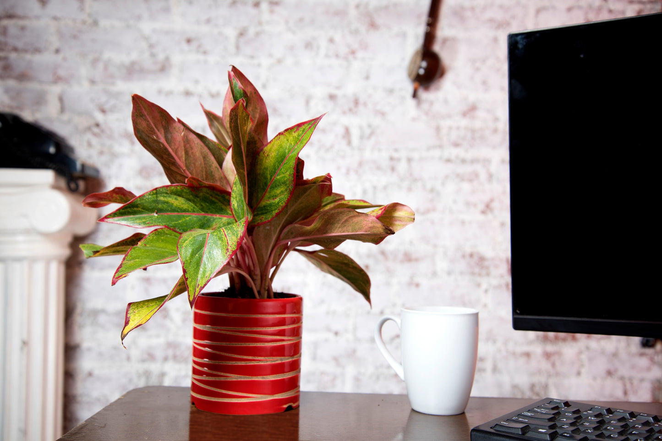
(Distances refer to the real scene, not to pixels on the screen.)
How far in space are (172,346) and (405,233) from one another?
63cm

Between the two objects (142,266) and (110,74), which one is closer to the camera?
(142,266)

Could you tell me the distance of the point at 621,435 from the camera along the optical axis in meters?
0.42

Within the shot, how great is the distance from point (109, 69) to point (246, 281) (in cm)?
85

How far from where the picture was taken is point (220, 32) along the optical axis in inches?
46.7

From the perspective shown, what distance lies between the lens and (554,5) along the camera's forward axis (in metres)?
1.20

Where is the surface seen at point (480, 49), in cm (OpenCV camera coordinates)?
(38, -43, 120)

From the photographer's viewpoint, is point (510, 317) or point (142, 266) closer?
point (142, 266)

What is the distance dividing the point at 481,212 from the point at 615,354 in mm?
468

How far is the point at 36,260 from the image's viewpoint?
1040mm

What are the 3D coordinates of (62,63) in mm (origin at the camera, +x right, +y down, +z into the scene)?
(-660, -386, 1173)

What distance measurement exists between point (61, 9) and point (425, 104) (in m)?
0.93

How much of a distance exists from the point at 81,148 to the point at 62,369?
53cm

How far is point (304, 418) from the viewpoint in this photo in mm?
564

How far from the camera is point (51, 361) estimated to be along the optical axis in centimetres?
105

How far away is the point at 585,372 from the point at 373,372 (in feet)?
1.68

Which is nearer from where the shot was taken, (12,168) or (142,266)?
(142,266)

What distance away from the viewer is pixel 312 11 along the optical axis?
3.90 ft

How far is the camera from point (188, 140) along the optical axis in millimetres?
555

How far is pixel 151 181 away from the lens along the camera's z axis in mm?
1170

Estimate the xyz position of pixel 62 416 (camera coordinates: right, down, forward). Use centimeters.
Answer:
(-63, 46, 112)
